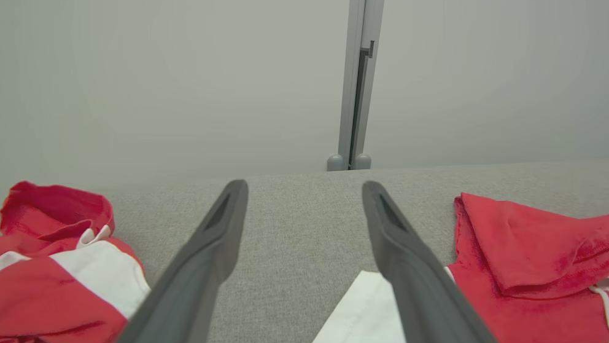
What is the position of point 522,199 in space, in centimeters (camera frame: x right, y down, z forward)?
(26.4, 3.4, 35.0)

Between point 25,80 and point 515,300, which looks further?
point 25,80

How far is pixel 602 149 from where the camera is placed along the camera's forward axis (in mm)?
793

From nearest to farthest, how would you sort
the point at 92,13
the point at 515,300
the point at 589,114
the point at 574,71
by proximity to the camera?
1. the point at 515,300
2. the point at 92,13
3. the point at 574,71
4. the point at 589,114

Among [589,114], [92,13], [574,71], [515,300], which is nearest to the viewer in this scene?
[515,300]

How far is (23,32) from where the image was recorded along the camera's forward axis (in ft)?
1.79

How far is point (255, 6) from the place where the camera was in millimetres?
562

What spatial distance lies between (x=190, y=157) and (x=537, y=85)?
837 millimetres

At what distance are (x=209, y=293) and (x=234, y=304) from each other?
0.17 m

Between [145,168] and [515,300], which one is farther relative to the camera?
[145,168]

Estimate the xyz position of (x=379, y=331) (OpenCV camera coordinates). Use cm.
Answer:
(5.1, 10.8, 20.1)

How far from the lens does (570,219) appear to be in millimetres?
289

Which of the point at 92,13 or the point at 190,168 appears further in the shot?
the point at 190,168

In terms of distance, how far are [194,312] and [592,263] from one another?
0.32 meters

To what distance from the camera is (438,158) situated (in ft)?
2.52

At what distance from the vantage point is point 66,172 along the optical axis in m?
0.69

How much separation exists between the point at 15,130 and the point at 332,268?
760 mm

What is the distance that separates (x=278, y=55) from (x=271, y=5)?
8.9 centimetres

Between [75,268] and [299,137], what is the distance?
0.54 meters

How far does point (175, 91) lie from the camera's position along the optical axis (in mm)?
627

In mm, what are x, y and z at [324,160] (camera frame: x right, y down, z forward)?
(51, -27, 740)

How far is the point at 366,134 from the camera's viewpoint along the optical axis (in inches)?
28.31

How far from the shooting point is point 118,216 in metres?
0.34
